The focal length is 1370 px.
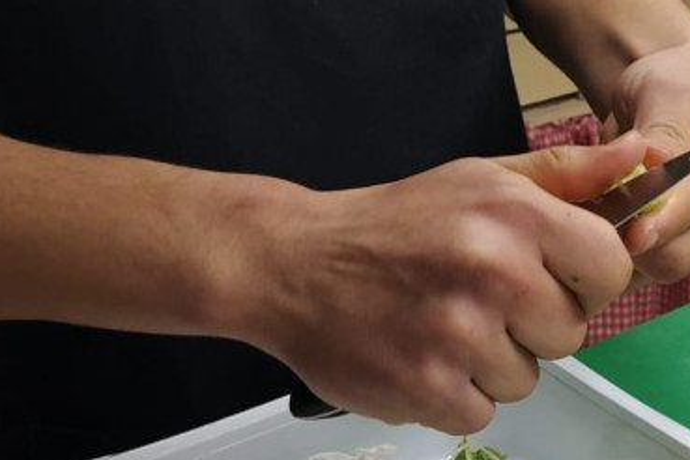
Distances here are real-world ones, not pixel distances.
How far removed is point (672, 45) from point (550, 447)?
1.10 ft

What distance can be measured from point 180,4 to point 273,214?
34 cm

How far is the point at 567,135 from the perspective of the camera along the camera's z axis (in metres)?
2.26

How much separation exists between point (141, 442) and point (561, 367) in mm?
349

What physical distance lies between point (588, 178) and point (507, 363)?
0.43ft

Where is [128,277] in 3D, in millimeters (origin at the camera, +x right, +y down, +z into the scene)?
(-110, 24, 701)

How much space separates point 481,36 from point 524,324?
1.75 ft

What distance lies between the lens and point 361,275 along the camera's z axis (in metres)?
0.67

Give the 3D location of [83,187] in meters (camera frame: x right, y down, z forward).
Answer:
(-0.14, -0.02, 0.71)

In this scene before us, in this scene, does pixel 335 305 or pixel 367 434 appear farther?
pixel 367 434

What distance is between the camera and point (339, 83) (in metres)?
1.08

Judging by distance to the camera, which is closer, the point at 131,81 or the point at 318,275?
the point at 318,275

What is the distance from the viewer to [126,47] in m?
0.99

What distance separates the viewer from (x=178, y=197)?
70cm

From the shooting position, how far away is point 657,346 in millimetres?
1122

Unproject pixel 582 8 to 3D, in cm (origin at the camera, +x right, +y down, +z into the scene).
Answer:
(20, -19, 114)

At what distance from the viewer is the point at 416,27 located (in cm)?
111

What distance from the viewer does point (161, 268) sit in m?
0.69

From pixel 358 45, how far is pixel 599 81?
204 millimetres

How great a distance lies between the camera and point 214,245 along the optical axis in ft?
2.26
